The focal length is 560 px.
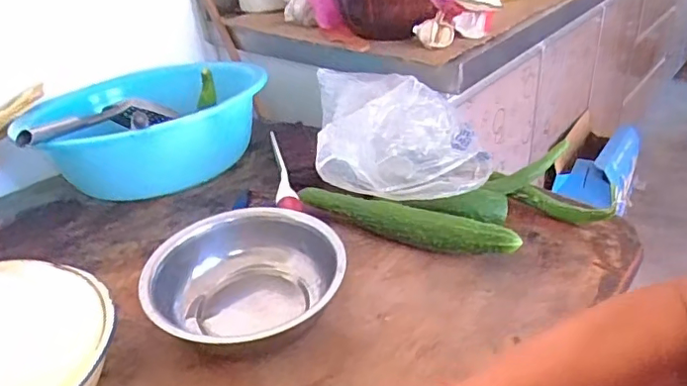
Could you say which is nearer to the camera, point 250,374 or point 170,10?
point 250,374

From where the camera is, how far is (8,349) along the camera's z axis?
1.567ft

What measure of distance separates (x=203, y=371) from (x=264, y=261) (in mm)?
152

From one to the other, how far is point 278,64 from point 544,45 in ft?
1.738

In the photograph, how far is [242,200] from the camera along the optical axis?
826mm

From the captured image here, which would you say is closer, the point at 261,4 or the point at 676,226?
the point at 261,4

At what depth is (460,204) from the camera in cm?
66.4

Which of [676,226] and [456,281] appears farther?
[676,226]

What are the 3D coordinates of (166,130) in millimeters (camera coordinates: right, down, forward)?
(-232, -83, 764)

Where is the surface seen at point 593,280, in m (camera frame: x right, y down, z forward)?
(0.283, 0.099, 0.614)

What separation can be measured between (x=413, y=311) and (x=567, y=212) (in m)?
0.252

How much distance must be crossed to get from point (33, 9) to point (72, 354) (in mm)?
1389

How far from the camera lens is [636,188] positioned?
1830mm

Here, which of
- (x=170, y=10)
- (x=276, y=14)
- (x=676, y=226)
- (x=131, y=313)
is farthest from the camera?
(x=676, y=226)

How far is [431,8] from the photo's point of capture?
0.893 meters

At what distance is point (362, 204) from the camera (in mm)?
692

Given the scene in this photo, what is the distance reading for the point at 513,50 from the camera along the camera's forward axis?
0.979 m

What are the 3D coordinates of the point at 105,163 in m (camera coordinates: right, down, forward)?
(-0.324, -0.039, 0.796)

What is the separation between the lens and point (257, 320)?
0.602 m

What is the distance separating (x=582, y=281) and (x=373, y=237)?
0.816 ft

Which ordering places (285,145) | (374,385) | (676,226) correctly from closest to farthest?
(374,385) → (285,145) → (676,226)

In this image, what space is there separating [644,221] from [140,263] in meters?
1.617

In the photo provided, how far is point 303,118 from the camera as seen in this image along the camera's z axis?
1200 mm
